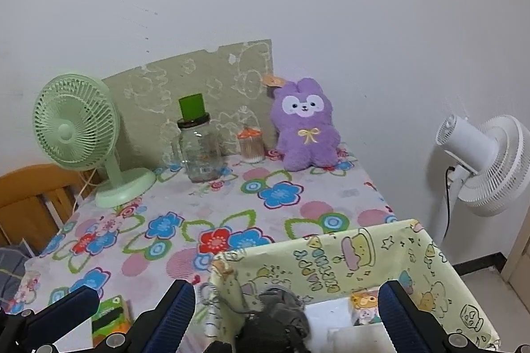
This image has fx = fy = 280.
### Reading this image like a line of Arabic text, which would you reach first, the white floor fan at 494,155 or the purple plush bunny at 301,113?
the white floor fan

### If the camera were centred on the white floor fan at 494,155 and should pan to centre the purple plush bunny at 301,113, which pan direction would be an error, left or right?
right

